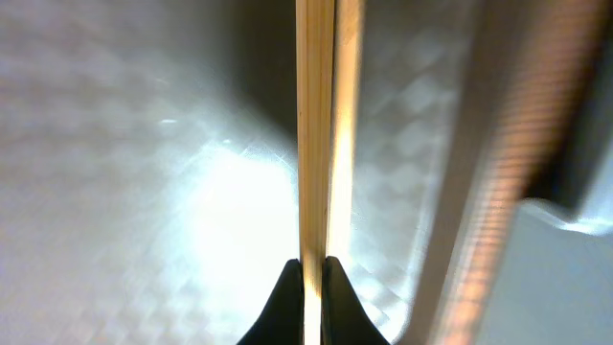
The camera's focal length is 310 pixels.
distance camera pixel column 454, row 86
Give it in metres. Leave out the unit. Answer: 0.127
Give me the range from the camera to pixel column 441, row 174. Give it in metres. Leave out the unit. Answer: 0.142
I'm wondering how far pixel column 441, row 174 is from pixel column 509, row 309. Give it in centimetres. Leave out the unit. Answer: 10.0
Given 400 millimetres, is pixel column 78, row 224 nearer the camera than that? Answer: yes
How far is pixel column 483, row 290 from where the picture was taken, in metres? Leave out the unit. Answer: 0.172
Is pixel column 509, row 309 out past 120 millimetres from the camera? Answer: yes
